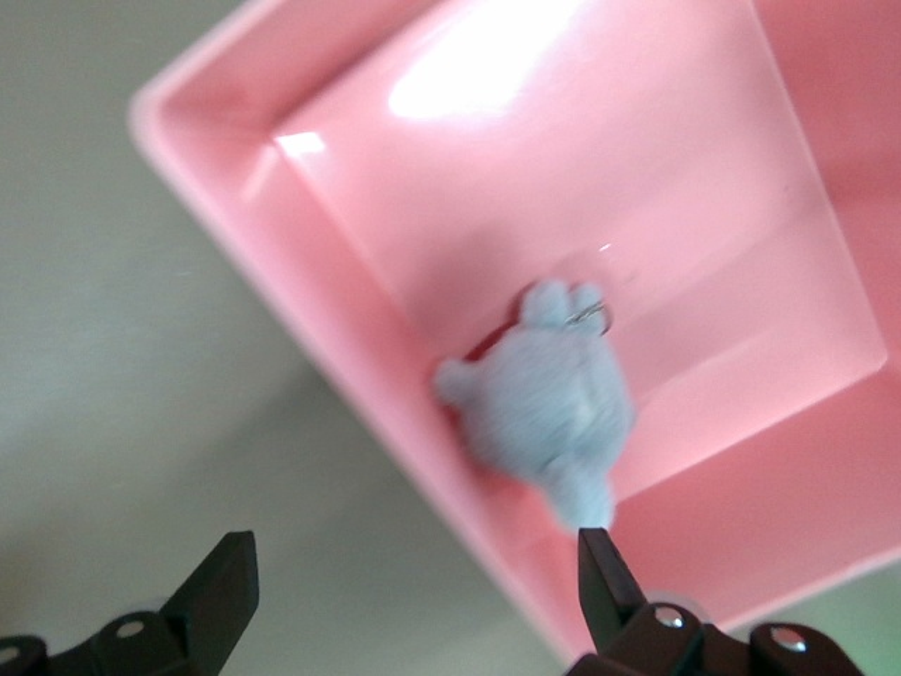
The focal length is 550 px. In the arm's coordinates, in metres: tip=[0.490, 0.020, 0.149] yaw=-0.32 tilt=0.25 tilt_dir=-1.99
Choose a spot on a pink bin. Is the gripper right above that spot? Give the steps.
Pink bin: at (396, 161)
Going straight down, the gripper lands at: (438, 346)
Gap right in the picture ~ -0.018 m
Gap up in the picture ~ 0.100 m
Picture right, in the arm's axes = (cos(yaw), sin(yaw)) = (cos(-0.32), sin(-0.32)) = (0.949, -0.315)
Picture up, in the arm's axes = (-sin(yaw), cos(yaw)) = (0.315, 0.949)
Move = gap right * picture right + gap up * picture up = -0.018 * (0.949, -0.315) + 0.100 * (0.315, 0.949) = (0.014, 0.101) m
New position = tip + move = (0.490, 0.020) + (0.014, 0.101) = (0.504, 0.121) m
Length of the move = sqrt(0.014**2 + 0.101**2) = 0.102 m
Lined up (within 0.02 m)? 0.102 >= 0.02, so no
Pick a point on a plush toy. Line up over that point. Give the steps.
Plush toy: at (545, 409)
Going straight down, the gripper lands at: (438, 346)
Gap right in the picture ~ 0.051 m
Gap up in the picture ~ -0.005 m
Picture right, in the arm's axes = (cos(yaw), sin(yaw)) = (cos(-0.32), sin(-0.32)) = (0.949, -0.315)
Picture up, in the arm's axes = (-sin(yaw), cos(yaw)) = (0.315, 0.949)
Move = gap right * picture right + gap up * picture up = 0.051 * (0.949, -0.315) + (-0.005) * (0.315, 0.949) = (0.047, -0.021) m
New position = tip + move = (0.490, 0.020) + (0.047, -0.021) = (0.537, -0.001) m
Length of the move = sqrt(0.047**2 + (-0.021)**2) = 0.051 m
Already lined up (within 0.02 m)? 0.051 >= 0.02, so no
